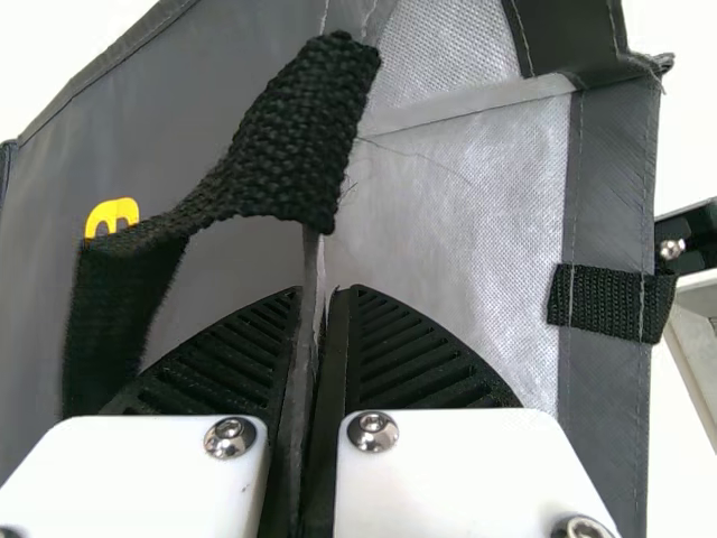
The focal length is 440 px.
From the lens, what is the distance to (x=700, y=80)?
36.2 centimetres

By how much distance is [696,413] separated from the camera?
0.432 m

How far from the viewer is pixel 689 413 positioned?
0.436m

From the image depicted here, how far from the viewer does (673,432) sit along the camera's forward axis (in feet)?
1.476

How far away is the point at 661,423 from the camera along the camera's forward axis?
18.00 inches

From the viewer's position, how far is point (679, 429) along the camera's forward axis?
0.446m

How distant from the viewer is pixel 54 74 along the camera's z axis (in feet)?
1.635

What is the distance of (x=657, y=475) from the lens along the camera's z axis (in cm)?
46.7

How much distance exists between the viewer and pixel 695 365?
41.8 cm
